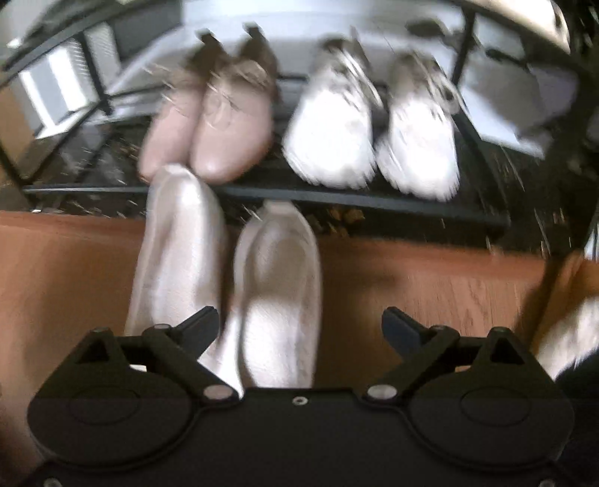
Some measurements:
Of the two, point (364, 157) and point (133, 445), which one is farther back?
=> Point (364, 157)
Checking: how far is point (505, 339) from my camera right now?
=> 67 mm
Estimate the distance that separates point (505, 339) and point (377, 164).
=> 254 mm
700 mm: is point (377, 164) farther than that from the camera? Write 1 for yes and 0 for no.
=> 0
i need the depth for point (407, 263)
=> 289 mm
